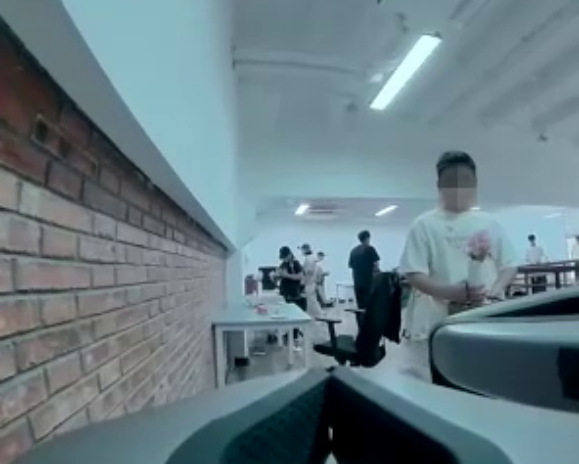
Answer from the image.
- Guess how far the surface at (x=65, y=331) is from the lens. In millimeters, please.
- 467 millimeters, roughly.
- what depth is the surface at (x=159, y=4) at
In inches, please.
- 20.1 inches or so.
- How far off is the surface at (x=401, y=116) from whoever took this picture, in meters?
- The camera is 3.736 meters from the surface at (x=401, y=116).
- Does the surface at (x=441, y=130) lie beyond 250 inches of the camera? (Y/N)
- N
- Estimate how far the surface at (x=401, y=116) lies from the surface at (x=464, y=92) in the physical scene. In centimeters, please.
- Approximately 90.6 centimeters.
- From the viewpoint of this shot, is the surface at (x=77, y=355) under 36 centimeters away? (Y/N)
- N
